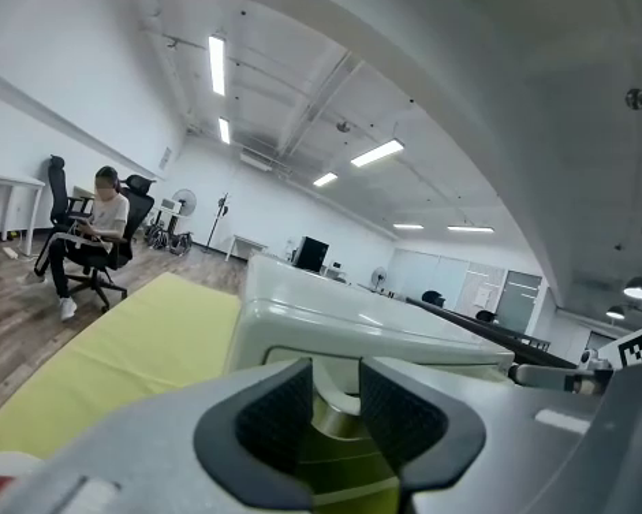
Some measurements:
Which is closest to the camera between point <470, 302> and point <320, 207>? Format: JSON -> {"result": "point <470, 302>"}
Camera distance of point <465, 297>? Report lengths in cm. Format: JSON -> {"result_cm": 459}
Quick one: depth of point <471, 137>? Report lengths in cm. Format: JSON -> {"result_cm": 112}
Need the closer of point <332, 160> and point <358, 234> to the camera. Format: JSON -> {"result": "point <332, 160>"}
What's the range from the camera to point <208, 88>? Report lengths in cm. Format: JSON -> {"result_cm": 308}
